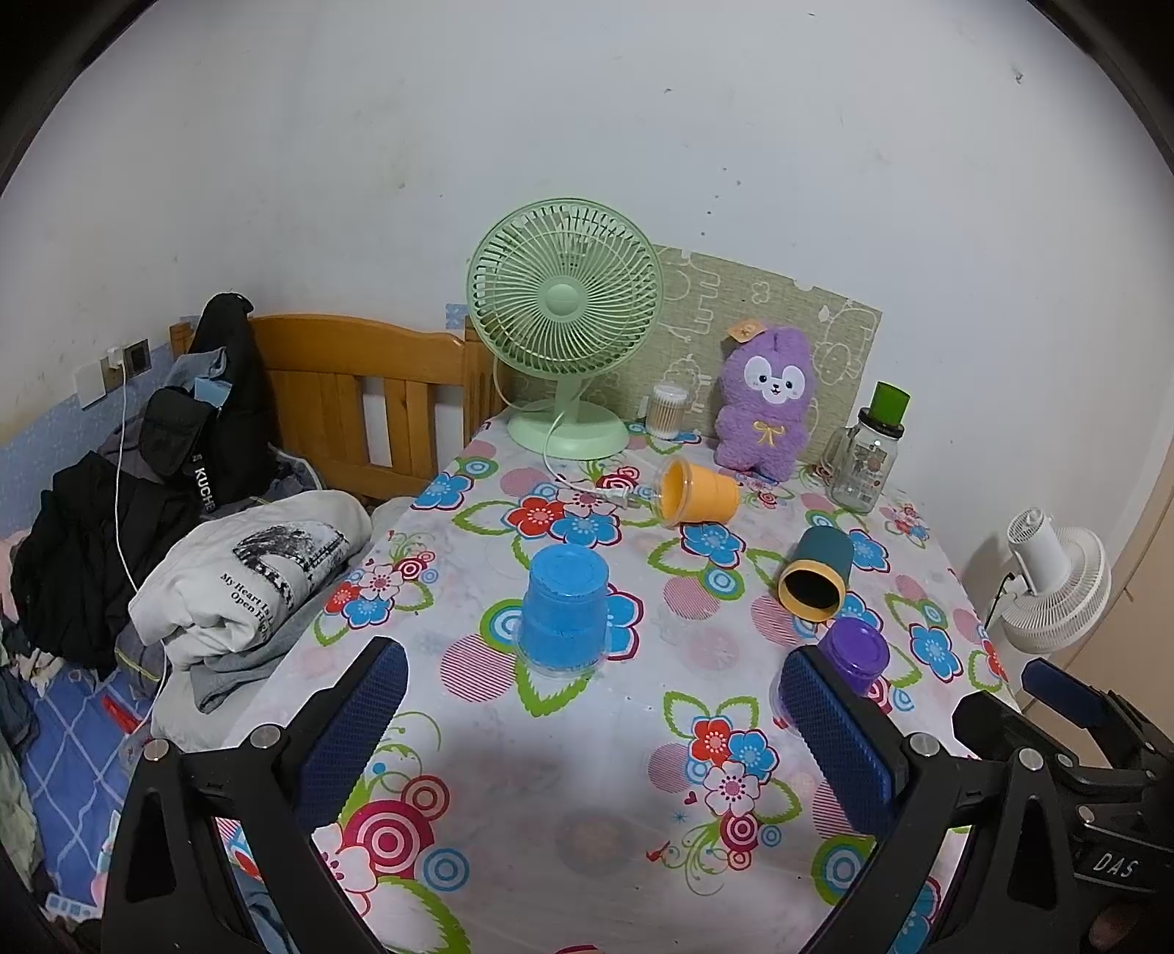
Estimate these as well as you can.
> To move the purple cup located at [855, 657] onto the spot of the green fan by the shortest path, which way does it go in the image, left or right?
1: left
2: right
1
> Would shifting the green lid to the left, in the camera's view, reduce its clearance from the green fan?
1: no
2: yes
2
> Pulled directly away from the camera, would the cotton swab jar lead the way ahead of the green fan?
1: yes
2: no
1
> When the purple plush is dragged toward the photo's centre, which side of it leads, right or left?
1: left
2: right
1
> To make 'the purple cup located at [855, 657] is ___ the camera than the green fan' true, which would you put in the blank, closer to or farther from?
1: farther from
2: closer to
2
> If you guide a person facing the camera toward the green lid by clock directions, with 12 straight ahead, is it closer to 3 o'clock or 9 o'clock?
1: 9 o'clock
2: 3 o'clock
1
